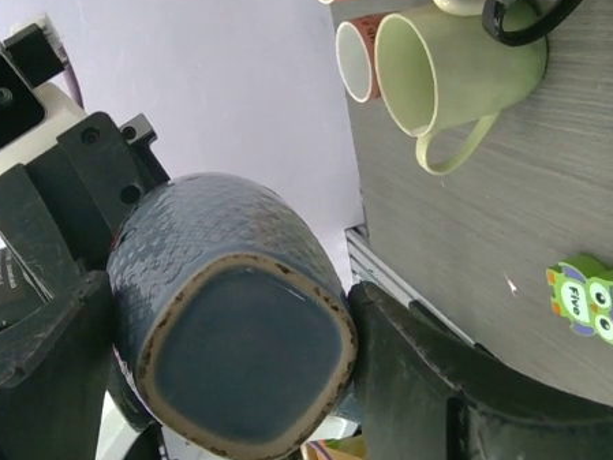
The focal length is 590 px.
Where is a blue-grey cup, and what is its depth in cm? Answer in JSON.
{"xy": [238, 335], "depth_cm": 11.9}
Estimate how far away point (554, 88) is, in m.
0.40
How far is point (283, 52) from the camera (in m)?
0.82
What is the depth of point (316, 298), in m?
0.12
